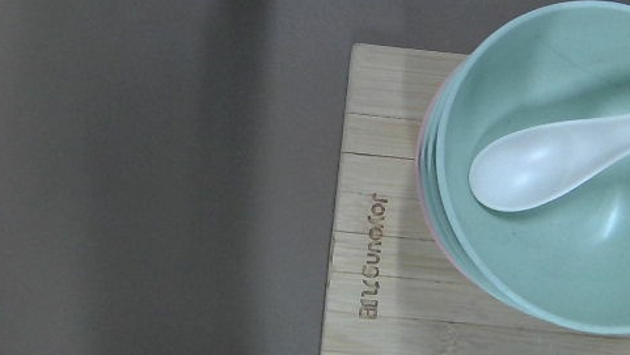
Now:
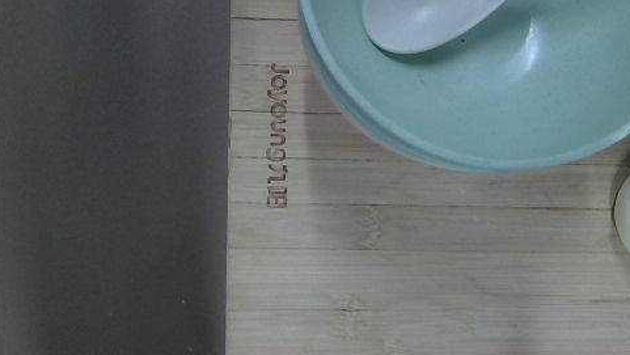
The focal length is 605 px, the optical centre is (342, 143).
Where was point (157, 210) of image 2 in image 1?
[262, 311]
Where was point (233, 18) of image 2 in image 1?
[344, 153]
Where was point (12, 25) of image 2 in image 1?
[155, 142]
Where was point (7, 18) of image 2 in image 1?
[151, 137]
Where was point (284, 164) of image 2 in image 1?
[377, 280]
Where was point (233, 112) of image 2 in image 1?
[337, 232]
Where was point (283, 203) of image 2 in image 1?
[373, 315]
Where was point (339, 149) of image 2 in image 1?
[425, 271]
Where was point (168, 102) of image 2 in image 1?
[280, 218]
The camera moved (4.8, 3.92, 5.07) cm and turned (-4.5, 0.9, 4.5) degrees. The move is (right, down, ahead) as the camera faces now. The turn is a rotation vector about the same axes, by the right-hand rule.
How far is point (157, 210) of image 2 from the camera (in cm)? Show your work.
In image 1: (262, 311)
Lens distortion: small
Without the rotation = (262, 311) rotated by (4.5, -0.9, -4.5) degrees = (265, 267)
Shift in x = 265 − 157 = 108 px
Pixels from centre = 265 − 342 = -77 px
Depth = (focal length × move right − pixels from centre × move ahead) ÷ shift = (605 × 4.8 − (-77) × 5.07) ÷ 108 = (2904 − (-390.39)) ÷ 108 = 3294.39 ÷ 108 = 30.5 cm
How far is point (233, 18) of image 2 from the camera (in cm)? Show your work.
In image 1: (344, 153)
Lens distortion: small
Without the rotation = (344, 153) rotated by (4.5, -0.9, -4.5) degrees = (333, 106)
Shift in x = 333 − 233 = 100 px
Pixels from centre = 333 − 342 = -9 px
Depth = (focal length × move right − pixels from centre × move ahead) ÷ shift = (605 × 4.8 − (-9) × 5.07) ÷ 100 = (2904 − (-45.63)) ÷ 100 = 2949.63 ÷ 100 = 29.5 cm
